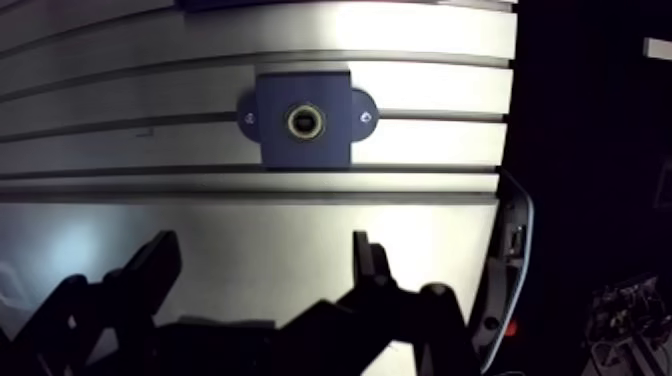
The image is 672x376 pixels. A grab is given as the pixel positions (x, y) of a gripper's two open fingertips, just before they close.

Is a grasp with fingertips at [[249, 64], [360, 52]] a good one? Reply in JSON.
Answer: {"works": false, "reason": "slips"}

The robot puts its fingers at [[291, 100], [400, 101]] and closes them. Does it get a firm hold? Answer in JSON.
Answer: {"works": false, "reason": "finger_hits_object"}

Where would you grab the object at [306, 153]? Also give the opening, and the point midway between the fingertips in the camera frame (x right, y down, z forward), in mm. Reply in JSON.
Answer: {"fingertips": [[254, 116], [361, 115]], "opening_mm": 90, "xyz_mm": [-20, -69, 314]}

